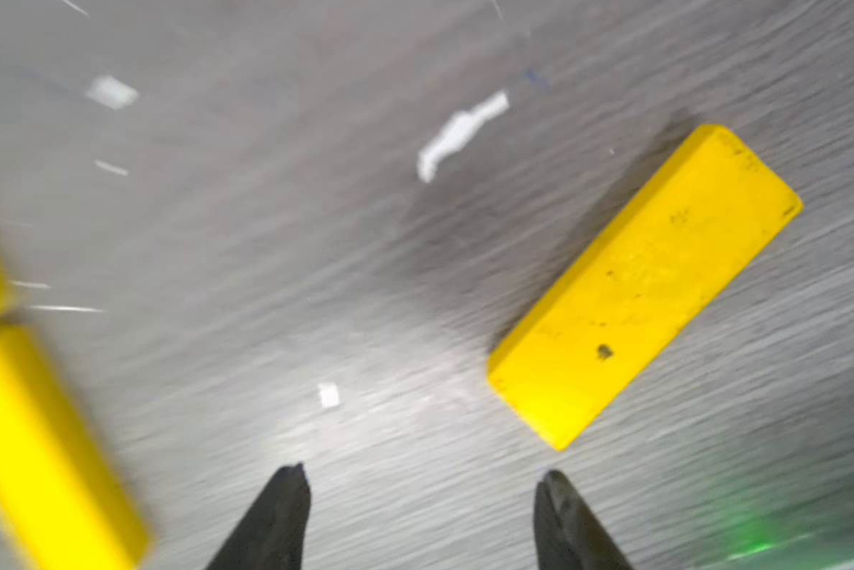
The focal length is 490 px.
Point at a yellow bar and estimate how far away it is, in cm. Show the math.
Position in the image: (713, 206)
Edge pixels: (514, 409), (758, 159)
Apparent size = sqrt((758 - 514)^2 + (409 - 159)^2) = 349 px
True size: about 8.5 cm
Distance from the camera = focal length * true size / apparent size = 490 * 8.5 / 349 = 11.9 cm
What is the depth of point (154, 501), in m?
0.17
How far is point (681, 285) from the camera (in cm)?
12.1
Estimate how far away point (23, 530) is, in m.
0.16
